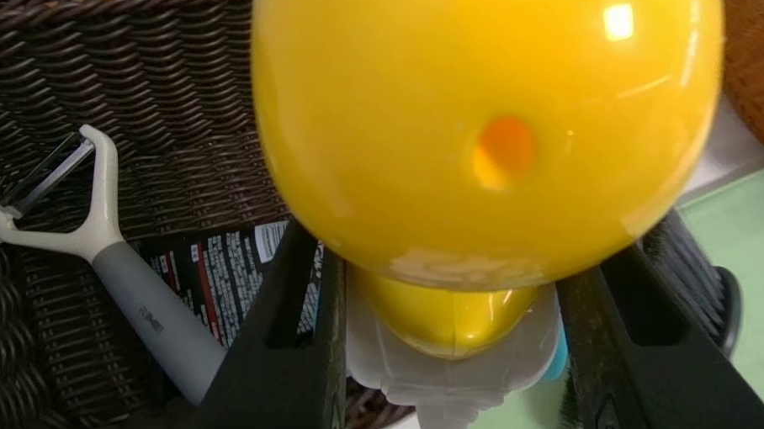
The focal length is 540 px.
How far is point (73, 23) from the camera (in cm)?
22.0
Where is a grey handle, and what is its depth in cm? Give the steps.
Pixel: (184, 346)
Edge pixels: (139, 336), (181, 301)
Span in pixels = √((181 − 139)² + (336 − 301)²) = 55 px
Actual span ≈ 2.2 cm
Depth = focal length × actual span / span in pixels = 540 × 2.2 / 55 = 21.6 cm
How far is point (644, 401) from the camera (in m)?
0.07
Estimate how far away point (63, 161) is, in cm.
25.7
